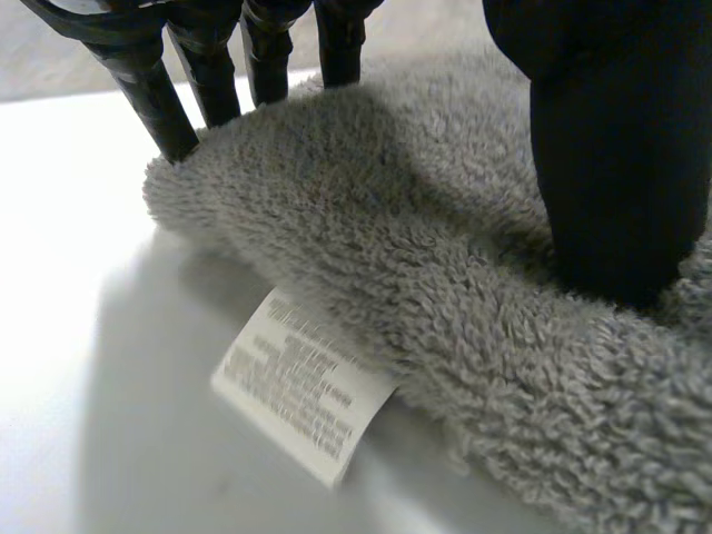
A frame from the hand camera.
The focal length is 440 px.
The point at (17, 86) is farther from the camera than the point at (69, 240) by 18.0 centimetres.
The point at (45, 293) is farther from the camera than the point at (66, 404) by 5.2 centimetres.
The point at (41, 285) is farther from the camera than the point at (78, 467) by 8.0 centimetres.
